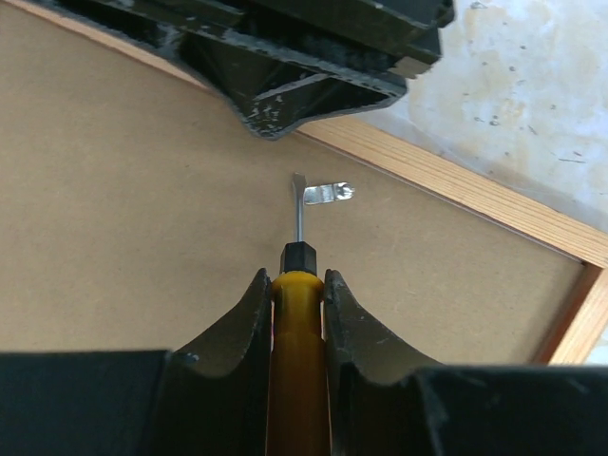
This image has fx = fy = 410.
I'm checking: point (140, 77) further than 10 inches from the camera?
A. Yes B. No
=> B
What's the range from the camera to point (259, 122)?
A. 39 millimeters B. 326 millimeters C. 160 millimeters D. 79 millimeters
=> C
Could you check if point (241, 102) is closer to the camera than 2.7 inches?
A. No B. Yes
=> A
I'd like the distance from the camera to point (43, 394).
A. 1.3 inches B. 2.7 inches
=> A
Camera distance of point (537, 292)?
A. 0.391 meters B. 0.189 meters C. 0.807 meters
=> B
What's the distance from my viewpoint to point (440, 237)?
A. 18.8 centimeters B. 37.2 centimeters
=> A
